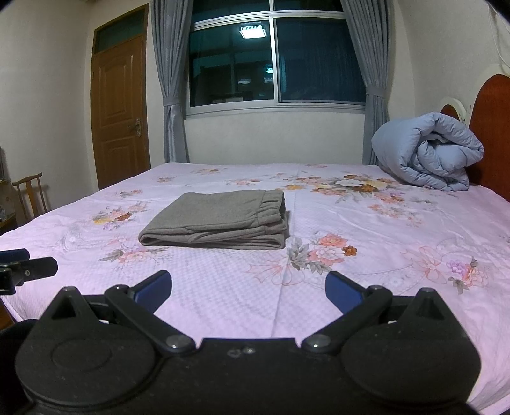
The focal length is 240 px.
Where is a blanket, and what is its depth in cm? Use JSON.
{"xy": [241, 219], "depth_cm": 45.3}
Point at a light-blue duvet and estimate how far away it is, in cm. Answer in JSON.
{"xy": [429, 149], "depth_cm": 76.7}
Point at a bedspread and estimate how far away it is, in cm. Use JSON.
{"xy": [369, 226], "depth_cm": 49.6}
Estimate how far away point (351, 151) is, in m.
1.77
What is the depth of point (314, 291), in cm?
31.1
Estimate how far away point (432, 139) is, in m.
0.77
